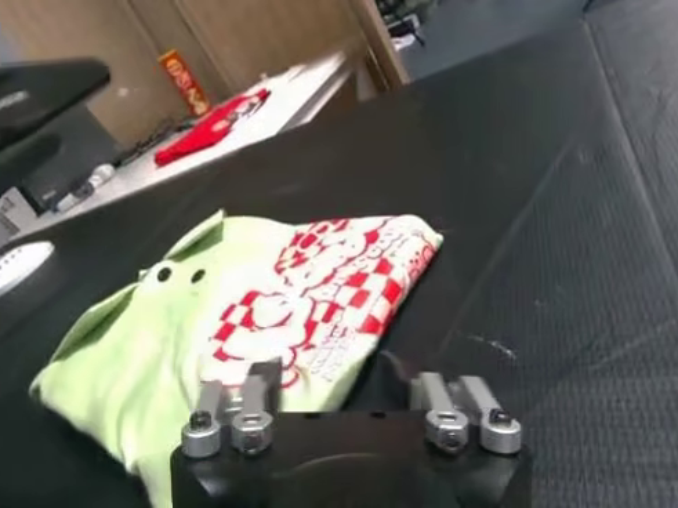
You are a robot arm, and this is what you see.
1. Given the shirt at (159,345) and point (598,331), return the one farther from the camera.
Farther: the shirt at (159,345)
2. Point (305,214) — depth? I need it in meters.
About 0.442 m.
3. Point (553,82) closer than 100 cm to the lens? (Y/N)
Y.
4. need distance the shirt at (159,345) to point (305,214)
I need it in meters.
About 0.195 m, straight-line.
